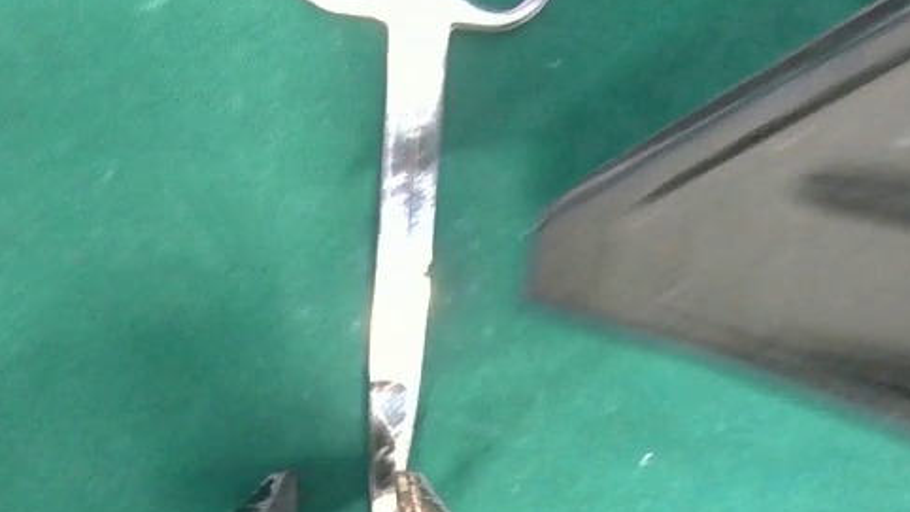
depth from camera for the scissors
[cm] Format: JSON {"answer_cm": 13}
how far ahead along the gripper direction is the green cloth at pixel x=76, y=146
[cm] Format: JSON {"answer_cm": 2}
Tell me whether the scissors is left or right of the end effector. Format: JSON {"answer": "right"}
